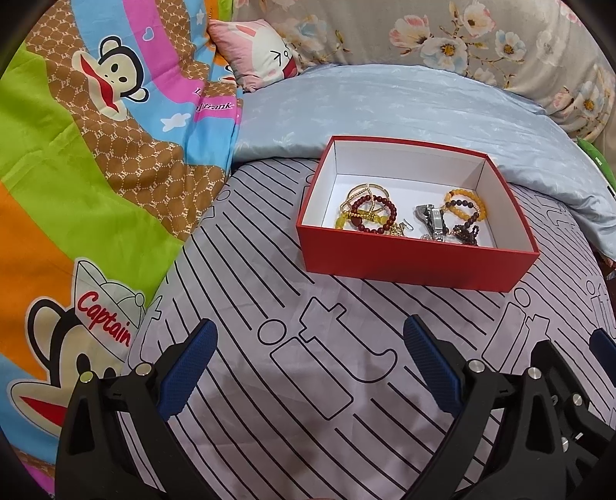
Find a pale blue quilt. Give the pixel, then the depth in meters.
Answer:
(385, 103), 0.461 meters

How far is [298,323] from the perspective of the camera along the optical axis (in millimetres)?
204

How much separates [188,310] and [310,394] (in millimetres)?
148

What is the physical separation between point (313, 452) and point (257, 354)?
9.8 centimetres

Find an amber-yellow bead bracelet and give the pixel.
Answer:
(464,203)

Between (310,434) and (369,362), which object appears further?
(369,362)

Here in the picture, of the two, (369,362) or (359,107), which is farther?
(359,107)

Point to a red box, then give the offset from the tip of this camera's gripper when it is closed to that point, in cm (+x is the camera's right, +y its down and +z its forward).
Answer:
(407, 257), offset (8.2, -2.8, 5.2)

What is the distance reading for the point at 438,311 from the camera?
0.621ft

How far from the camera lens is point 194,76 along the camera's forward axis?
44.5cm

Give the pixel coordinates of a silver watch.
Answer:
(432,223)

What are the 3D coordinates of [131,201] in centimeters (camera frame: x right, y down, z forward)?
(-25.8, -7.1, 27.2)

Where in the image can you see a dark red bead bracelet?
[373, 214]

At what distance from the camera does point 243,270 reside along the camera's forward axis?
9.75 inches

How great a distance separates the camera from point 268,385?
0.170 m

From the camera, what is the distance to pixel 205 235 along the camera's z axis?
0.291 m

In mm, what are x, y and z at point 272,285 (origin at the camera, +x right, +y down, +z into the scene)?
(-36, 35, 232)

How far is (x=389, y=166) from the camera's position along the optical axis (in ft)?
1.008

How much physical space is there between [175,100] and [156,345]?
48.7cm

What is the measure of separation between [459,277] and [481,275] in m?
0.023

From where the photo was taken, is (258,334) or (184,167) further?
(184,167)

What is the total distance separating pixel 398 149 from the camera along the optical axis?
0.932 feet

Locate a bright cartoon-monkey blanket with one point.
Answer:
[77,173]
